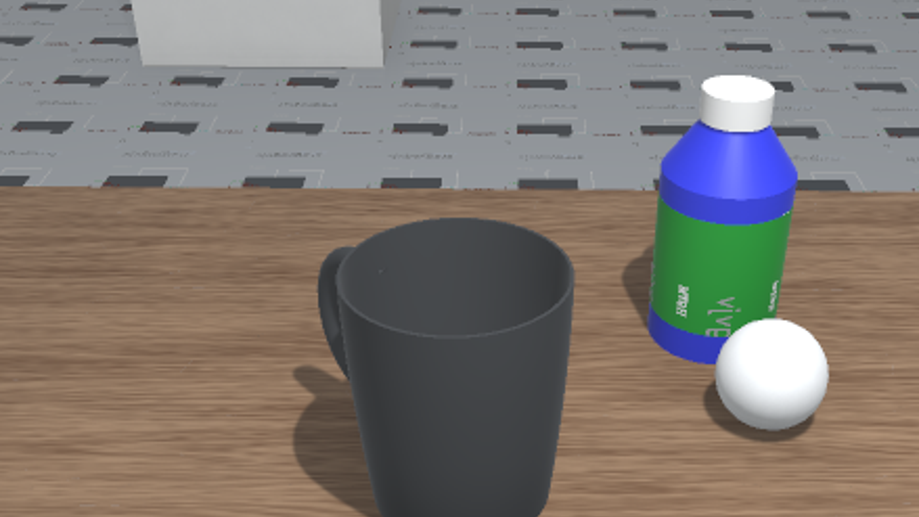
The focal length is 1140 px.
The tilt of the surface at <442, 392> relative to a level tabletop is 88°.
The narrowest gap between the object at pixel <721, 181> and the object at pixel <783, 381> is 2 centimetres.
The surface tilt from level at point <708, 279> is 90°.
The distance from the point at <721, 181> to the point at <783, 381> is 9 centimetres.
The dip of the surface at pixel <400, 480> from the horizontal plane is 85°.
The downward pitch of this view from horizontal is 30°.
